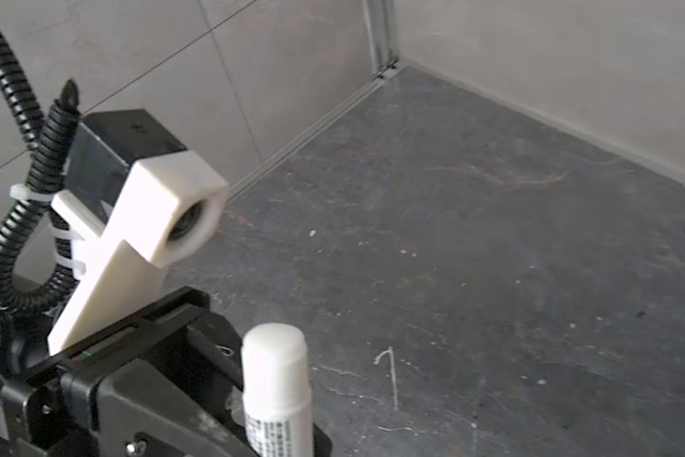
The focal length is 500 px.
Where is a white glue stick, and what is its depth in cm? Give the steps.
Location: (272, 353)
Opposite edges: (253, 449), (312, 446)
Size in pixels = √((312 - 253)² + (449 - 446)²) = 59 px
Physical size ≈ 2.1 cm
Distance from the camera = focal length × physical size / size in pixels = 500 × 2.1 / 59 = 17.8 cm
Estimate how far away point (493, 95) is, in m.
0.746
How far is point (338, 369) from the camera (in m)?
0.551
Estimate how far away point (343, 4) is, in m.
0.804
